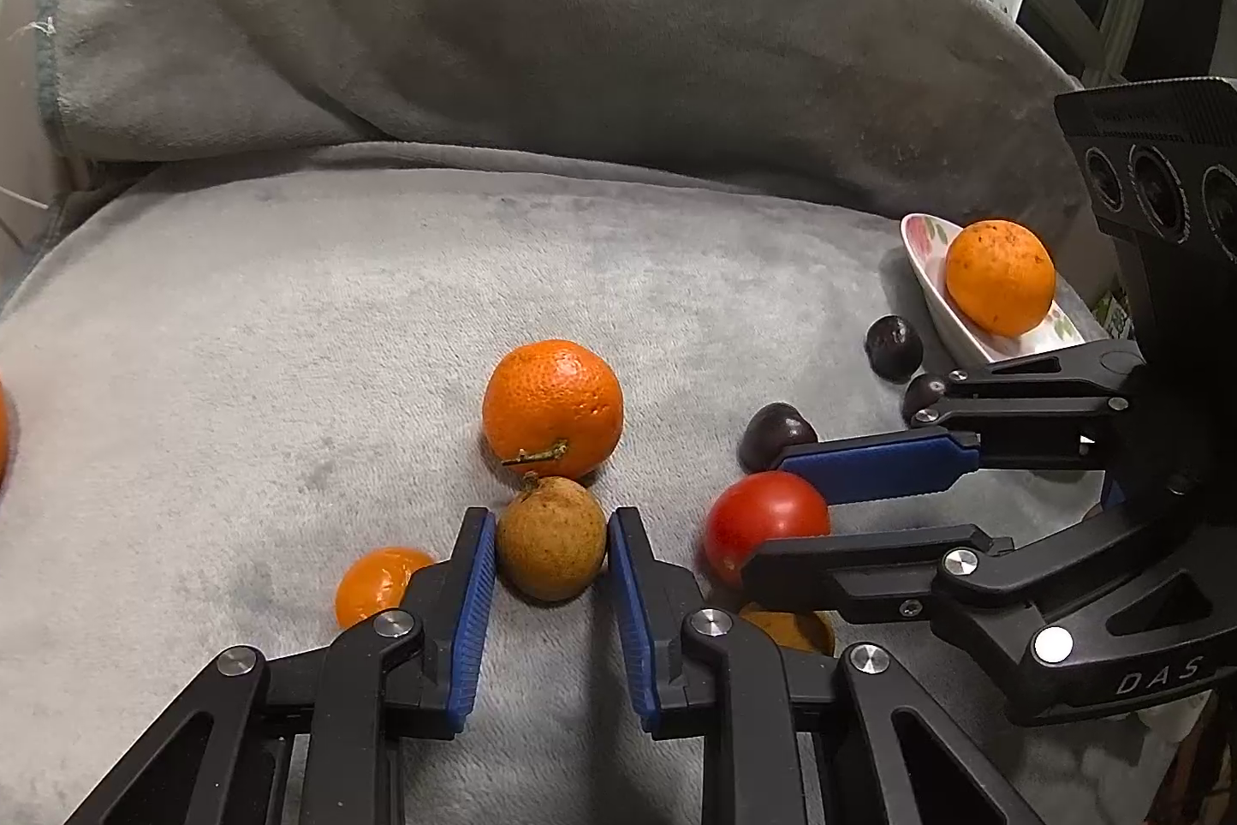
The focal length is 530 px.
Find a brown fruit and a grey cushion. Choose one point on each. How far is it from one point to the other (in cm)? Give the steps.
Brown fruit: pixel (551, 537), depth ≈ 11.0 cm
Grey cushion: pixel (289, 349), depth ≈ 15.4 cm
Gap across the image ≈ 9.5 cm
Depth gap = 15.4 - 11.0 = 4.4 cm
Total distance = √(gap across the image² + depth gap²) = √(9.5² + 4.4²) = 10.5 cm
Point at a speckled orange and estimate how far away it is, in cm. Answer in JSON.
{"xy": [999, 277], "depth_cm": 19.8}
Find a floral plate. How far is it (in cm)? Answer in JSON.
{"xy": [927, 246], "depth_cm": 24.4}
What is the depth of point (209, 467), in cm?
12.3
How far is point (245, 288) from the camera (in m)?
0.168
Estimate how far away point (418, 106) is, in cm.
22.7
